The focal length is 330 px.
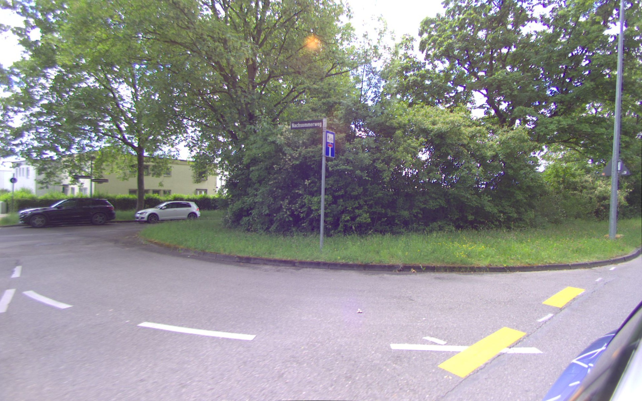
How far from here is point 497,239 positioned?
931 centimetres

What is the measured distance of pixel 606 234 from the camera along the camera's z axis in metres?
11.3

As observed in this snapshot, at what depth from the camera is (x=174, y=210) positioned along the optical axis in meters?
23.2

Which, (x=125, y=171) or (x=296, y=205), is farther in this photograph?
(x=125, y=171)

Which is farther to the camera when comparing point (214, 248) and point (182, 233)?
point (182, 233)

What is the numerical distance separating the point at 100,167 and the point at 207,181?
40.0 ft

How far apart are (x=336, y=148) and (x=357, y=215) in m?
2.11

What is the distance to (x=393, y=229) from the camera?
10.8 m

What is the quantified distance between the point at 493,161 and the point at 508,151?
584 mm

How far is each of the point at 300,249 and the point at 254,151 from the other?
13.6ft

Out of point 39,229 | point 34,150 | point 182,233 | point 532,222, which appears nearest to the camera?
point 182,233

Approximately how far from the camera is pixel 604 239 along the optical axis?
997 cm

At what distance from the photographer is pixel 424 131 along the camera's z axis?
1037 centimetres

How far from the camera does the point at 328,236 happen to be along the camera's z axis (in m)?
10.4

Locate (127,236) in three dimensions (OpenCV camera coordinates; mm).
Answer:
(-8291, 1673, 14529)

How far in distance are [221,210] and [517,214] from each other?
12.5m

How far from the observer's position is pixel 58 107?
58.5ft

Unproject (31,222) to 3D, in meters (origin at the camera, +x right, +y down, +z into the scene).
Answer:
(-15.76, 1.39, 18.36)

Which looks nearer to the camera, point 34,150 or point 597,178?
point 34,150

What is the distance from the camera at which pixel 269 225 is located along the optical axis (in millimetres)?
11368

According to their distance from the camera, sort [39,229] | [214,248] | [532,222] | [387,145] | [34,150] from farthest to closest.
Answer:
1. [34,150]
2. [39,229]
3. [532,222]
4. [387,145]
5. [214,248]

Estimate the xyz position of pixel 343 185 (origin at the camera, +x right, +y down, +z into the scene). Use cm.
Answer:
(81, -32, 1016)

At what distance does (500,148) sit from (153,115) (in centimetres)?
1263
